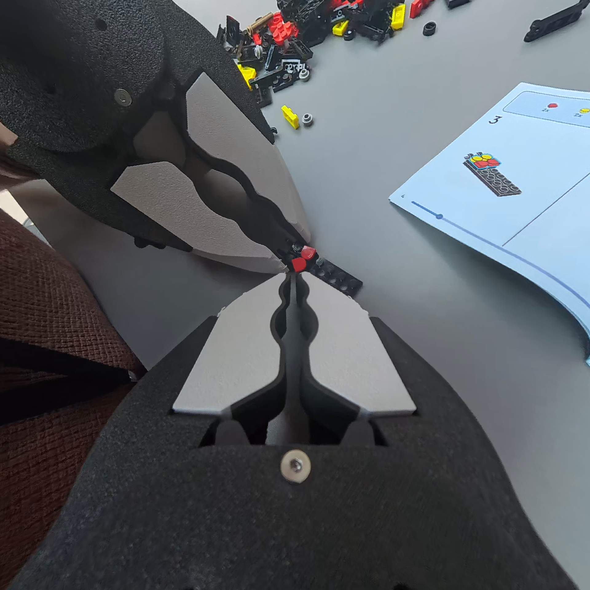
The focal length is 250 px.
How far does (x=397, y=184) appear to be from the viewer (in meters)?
0.15

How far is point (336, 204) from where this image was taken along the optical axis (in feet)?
0.53

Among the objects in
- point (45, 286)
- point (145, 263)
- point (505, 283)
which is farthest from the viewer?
point (145, 263)

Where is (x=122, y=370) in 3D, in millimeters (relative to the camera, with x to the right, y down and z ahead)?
(-111, 48, 160)

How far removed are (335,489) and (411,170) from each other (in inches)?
6.64

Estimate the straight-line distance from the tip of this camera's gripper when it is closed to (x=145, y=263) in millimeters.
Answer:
125

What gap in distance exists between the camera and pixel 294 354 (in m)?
0.15

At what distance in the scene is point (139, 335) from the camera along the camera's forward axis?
0.18 m

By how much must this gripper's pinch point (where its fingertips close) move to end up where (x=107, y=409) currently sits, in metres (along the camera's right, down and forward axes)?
(-0.108, 0.076, 0.000)

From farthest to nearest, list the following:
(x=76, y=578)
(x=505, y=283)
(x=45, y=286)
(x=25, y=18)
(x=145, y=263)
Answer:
(x=145, y=263), (x=45, y=286), (x=505, y=283), (x=25, y=18), (x=76, y=578)

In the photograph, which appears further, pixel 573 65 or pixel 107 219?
pixel 573 65

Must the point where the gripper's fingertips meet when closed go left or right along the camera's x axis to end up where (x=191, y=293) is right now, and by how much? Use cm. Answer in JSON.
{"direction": "left", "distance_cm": 7.3}

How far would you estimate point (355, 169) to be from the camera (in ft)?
0.54

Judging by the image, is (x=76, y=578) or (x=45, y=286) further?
(x=45, y=286)

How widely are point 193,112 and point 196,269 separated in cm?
9.6

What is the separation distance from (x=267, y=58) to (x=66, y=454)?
28.8 centimetres

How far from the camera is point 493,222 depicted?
0.12 metres

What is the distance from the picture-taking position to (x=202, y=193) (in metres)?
0.19

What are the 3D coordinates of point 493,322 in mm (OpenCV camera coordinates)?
(100, 14, 125)

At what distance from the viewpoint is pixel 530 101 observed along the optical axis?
140 mm

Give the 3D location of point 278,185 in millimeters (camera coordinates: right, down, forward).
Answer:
(-9, -58, 130)

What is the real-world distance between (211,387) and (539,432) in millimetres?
144

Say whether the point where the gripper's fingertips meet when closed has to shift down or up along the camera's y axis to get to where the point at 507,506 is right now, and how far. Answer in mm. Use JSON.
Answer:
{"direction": "down", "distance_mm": 51}

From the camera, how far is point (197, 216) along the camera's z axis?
12.0 centimetres

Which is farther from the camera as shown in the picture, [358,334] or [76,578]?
[358,334]

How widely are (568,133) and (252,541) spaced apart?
0.672 ft

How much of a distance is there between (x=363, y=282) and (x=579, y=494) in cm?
12.7
